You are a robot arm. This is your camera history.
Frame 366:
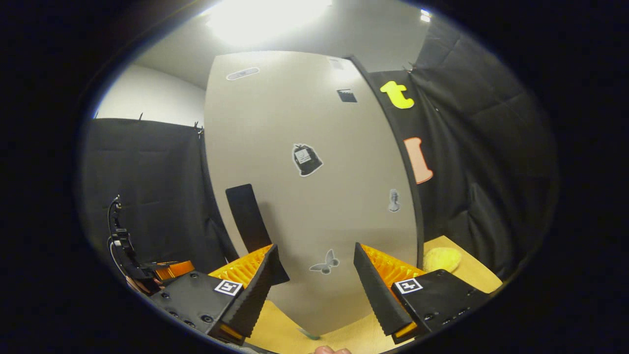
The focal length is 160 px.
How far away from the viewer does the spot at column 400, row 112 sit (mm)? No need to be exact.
789 mm

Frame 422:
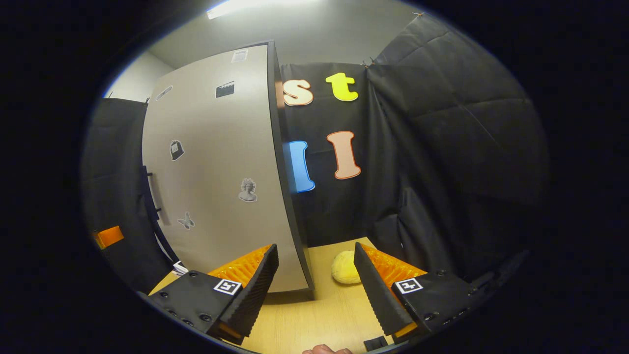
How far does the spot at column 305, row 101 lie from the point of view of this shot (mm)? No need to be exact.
764 mm

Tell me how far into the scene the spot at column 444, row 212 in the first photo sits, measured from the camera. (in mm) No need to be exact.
739 mm

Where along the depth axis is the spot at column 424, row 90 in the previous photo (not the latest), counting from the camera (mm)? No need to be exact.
717 mm

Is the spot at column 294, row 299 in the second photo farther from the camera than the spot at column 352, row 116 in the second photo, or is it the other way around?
the spot at column 352, row 116 in the second photo

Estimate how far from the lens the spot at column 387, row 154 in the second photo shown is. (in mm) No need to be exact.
852 mm

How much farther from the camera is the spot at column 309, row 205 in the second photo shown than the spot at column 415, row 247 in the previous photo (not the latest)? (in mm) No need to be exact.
518 mm

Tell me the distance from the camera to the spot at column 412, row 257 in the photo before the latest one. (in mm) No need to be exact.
305 mm

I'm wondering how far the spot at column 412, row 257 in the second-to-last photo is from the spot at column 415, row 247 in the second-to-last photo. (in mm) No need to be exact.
32 mm

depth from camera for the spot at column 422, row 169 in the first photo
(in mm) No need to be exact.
762 mm

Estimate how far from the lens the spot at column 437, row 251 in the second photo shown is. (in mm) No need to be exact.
540 mm

